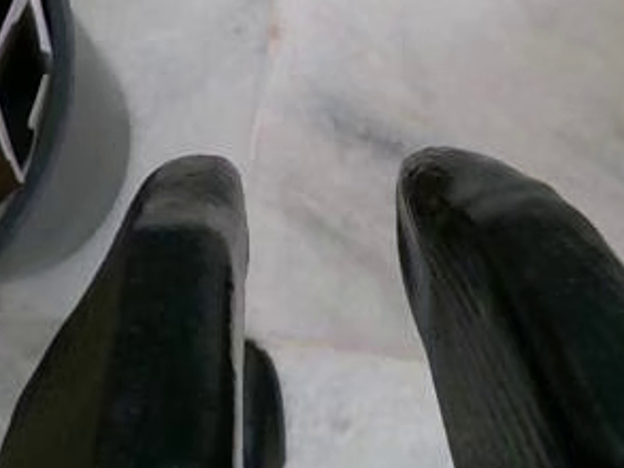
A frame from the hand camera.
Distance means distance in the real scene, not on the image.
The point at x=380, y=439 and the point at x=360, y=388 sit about 3.8 centimeters from each other.
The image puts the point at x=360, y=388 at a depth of 65.9 centimeters.
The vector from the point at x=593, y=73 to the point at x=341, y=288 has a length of 25.2 centimeters.
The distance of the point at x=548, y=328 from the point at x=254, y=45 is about 62.3 centimeters.
